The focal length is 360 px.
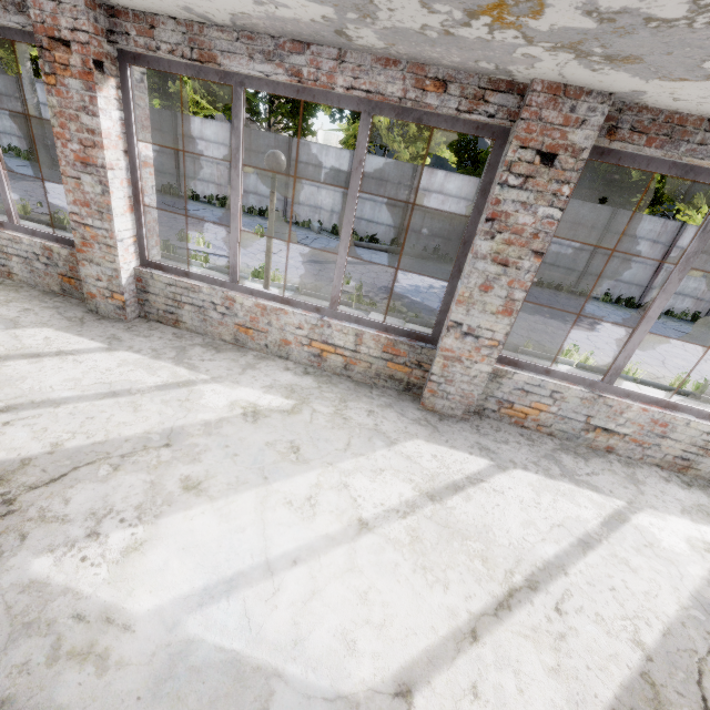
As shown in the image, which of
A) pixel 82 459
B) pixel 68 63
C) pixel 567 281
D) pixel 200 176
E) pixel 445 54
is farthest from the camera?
pixel 200 176

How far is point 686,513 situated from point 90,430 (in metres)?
5.69

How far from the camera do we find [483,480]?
3.41 meters

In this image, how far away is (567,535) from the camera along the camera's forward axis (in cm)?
304

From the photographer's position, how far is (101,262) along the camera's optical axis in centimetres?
432

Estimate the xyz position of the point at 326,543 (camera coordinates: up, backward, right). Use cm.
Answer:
(-137, -258, -21)

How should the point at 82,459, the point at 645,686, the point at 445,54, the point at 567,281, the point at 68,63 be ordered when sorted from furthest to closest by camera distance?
the point at 567,281 > the point at 68,63 > the point at 82,459 > the point at 445,54 > the point at 645,686

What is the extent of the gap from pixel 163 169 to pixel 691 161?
2206 cm

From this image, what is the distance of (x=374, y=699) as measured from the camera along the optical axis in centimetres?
189

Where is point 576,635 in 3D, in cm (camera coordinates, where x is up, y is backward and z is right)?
(-186, -236, 147)

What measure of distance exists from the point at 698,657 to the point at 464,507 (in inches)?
66.2

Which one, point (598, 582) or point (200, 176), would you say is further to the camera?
point (200, 176)

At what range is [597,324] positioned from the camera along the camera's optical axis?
12883mm

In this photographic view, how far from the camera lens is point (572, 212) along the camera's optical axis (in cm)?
1563

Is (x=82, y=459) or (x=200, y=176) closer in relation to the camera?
(x=82, y=459)

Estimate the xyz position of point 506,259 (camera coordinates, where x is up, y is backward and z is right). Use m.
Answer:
(0.89, -3.30, 1.41)

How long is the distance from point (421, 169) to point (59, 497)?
17.4 meters

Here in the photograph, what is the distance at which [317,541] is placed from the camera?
257 cm

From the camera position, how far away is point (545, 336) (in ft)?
35.2

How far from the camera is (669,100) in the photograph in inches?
100

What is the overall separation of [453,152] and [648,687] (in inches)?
891

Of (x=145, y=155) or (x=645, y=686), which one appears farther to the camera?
(x=145, y=155)

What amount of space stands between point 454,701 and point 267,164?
594 centimetres
